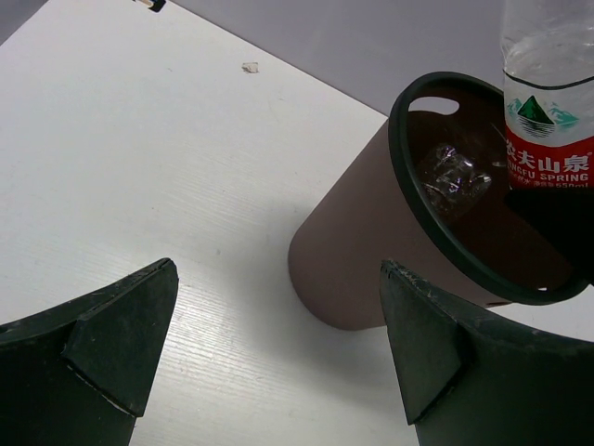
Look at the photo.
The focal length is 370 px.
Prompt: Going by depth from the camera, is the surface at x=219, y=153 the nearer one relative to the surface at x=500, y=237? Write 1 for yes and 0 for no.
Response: 0

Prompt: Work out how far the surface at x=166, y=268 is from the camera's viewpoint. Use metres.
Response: 0.138 m from the camera.

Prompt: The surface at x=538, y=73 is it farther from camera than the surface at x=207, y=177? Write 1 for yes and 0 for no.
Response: 0

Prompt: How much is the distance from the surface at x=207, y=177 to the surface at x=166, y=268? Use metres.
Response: About 0.330 m apart.

